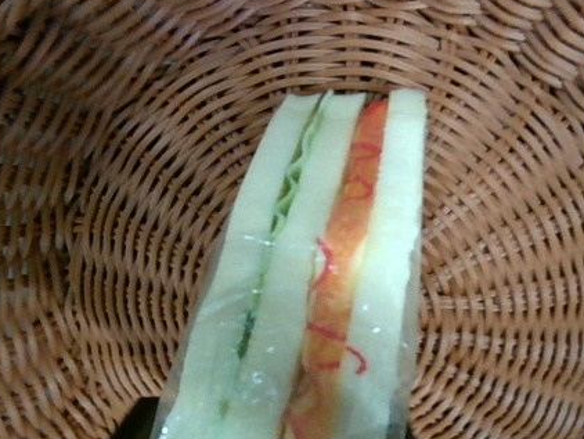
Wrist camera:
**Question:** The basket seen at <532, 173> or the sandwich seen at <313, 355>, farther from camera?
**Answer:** The basket.

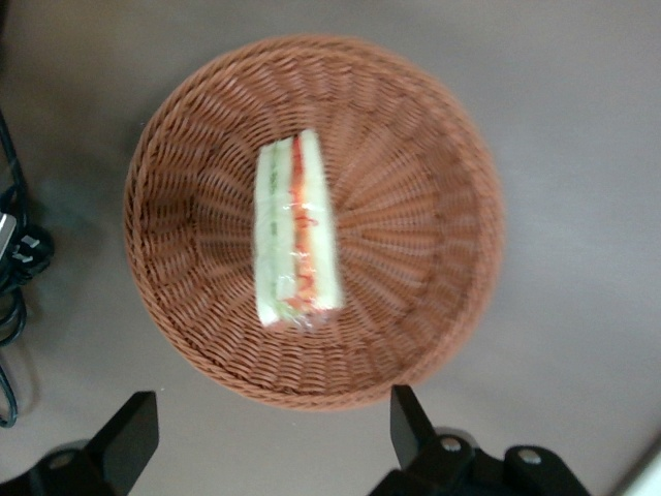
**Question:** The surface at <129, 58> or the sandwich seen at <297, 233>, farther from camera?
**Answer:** The surface at <129, 58>.

